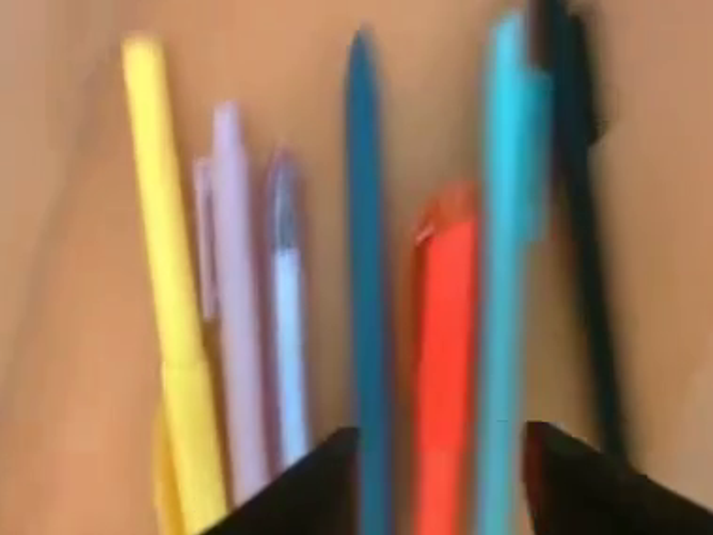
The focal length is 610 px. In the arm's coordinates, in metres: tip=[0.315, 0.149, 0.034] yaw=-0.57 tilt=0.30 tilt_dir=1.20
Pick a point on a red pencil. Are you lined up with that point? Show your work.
Red pencil: at (448, 223)
Where the gripper would land: (435, 420)
Error right in the picture ≈ 0.003 m
Error up in the picture ≈ 0.046 m
Picture right, in the arm's axes = (cos(yaw), sin(yaw)) = (cos(-0.57), sin(-0.57)) = (0.842, -0.540)
Picture up, in the arm's axes = (-sin(yaw), cos(yaw)) = (0.540, 0.842)
Move = error right × picture right + error up × picture up = 0.003 × (0.842, -0.540) + 0.046 × (0.540, 0.842) = (0.027, 0.037) m
Target = tip + move = (0.315, 0.149) + (0.027, 0.037) = (0.342, 0.186) m
Length of the move = √(0.027² + 0.037²) = 0.046 m
Lined up (within 0.02 m)? 0.046 ≥ 0.02, so no
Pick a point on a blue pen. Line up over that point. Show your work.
Blue pen: at (516, 87)
Where the gripper would land: (435, 420)
Error right in the picture ≈ 0.018 m
Error up in the picture ≈ 0.074 m
Picture right, in the arm's axes = (cos(yaw), sin(yaw)) = (cos(-0.57), sin(-0.57)) = (0.842, -0.540)
Picture up, in the arm's axes = (-sin(yaw), cos(yaw)) = (0.540, 0.842)
Move = error right × picture right + error up × picture up = 0.018 × (0.842, -0.540) + 0.074 × (0.540, 0.842) = (0.055, 0.053) m
Target = tip + move = (0.315, 0.149) + (0.055, 0.053) = (0.370, 0.202) m
Length of the move = √(0.055² + 0.053²) = 0.076 m
Already lined up (within 0.02 m)? 0.076 ≥ 0.02, so no
